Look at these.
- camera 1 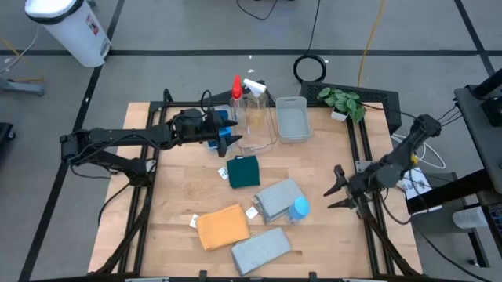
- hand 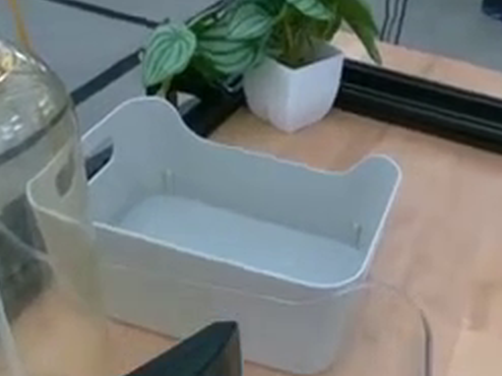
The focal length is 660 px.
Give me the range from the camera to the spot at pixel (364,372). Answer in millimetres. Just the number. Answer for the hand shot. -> 385
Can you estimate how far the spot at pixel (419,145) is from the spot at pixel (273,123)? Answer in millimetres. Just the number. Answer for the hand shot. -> 135
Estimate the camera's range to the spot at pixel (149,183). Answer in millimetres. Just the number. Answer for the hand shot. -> 497
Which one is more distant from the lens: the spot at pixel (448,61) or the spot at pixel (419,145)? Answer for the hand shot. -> spot at pixel (448,61)
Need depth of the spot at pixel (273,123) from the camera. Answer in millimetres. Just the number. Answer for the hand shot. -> 606
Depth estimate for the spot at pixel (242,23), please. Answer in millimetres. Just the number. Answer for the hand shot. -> 540
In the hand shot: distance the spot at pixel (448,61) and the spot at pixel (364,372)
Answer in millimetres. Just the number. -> 456
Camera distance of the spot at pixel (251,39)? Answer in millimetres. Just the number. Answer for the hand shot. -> 541
